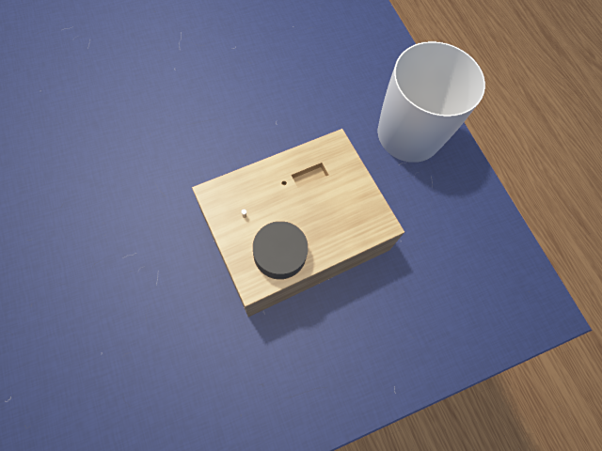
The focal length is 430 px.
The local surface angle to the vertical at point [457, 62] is 1°.
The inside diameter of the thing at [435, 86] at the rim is 0.097 m.
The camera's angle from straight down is 22°.
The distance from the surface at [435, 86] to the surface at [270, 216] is 0.275 m.
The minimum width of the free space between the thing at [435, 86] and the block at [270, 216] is 0.058 m.
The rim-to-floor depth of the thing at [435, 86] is 0.105 m.
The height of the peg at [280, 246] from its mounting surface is 0.021 m.
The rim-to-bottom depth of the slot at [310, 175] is 0.011 m.
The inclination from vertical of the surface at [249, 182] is 90°.
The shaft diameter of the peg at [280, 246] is 0.053 m.
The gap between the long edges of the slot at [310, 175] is 0.017 m.
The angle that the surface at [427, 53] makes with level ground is 89°.
